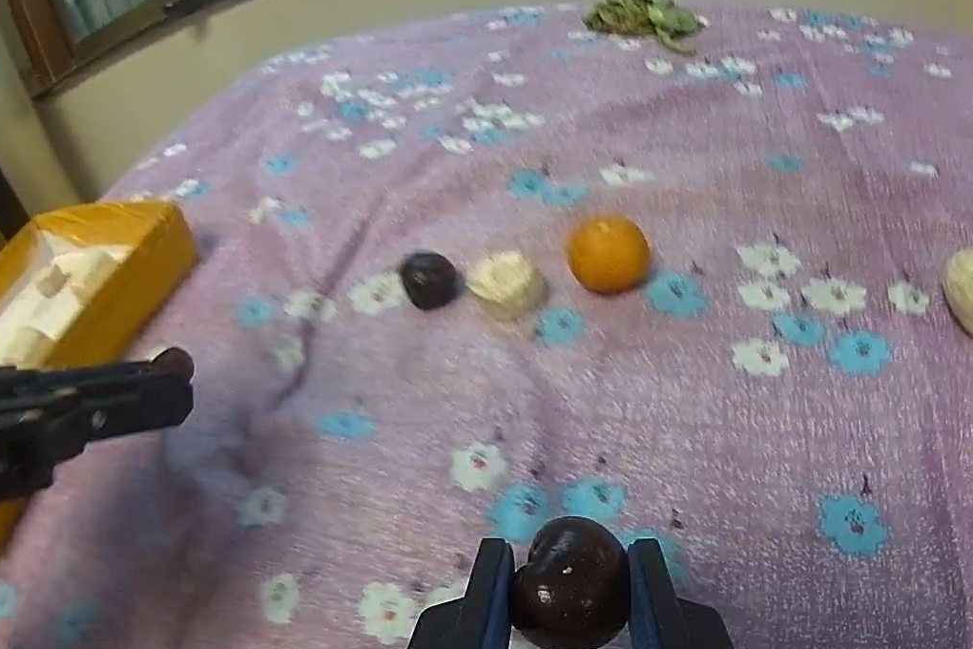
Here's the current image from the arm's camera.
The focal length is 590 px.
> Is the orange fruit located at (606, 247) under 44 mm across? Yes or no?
yes
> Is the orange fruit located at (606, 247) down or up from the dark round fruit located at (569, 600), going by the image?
up
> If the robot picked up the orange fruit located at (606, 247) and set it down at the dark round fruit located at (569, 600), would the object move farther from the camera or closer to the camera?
closer
